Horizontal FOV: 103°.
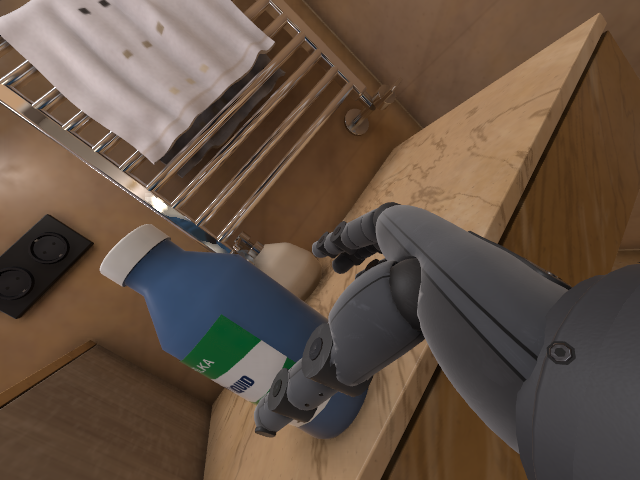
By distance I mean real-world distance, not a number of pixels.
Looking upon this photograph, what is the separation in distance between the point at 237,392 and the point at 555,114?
398 millimetres

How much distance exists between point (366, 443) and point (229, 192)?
15.98 inches

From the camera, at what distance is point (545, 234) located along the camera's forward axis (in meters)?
0.251

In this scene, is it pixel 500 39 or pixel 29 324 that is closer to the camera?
pixel 29 324

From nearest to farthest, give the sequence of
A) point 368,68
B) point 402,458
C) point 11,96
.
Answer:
point 402,458 < point 11,96 < point 368,68

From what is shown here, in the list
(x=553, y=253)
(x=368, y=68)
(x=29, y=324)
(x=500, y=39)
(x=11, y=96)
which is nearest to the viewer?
(x=553, y=253)

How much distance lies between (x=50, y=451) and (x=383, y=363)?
0.376 metres

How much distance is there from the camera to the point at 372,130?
673mm

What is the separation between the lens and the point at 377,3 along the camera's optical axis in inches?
21.31

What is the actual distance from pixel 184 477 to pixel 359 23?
89.2cm

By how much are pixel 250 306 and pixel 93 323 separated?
0.456 metres

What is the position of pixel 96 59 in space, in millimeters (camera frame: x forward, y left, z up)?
(391, 341, 275)

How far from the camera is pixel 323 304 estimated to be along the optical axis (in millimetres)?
395

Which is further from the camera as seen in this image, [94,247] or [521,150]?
[94,247]

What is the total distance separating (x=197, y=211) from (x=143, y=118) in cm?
18.1

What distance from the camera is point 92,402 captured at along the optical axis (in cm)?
33.9

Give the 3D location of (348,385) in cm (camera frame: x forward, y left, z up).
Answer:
(9.8, -1.1, -5.6)

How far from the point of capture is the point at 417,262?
0.086 metres

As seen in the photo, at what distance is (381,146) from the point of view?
67.9cm

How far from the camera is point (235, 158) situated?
553mm

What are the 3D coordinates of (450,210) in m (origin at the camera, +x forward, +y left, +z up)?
(0.286, -0.146, 0.033)

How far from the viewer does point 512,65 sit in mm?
493
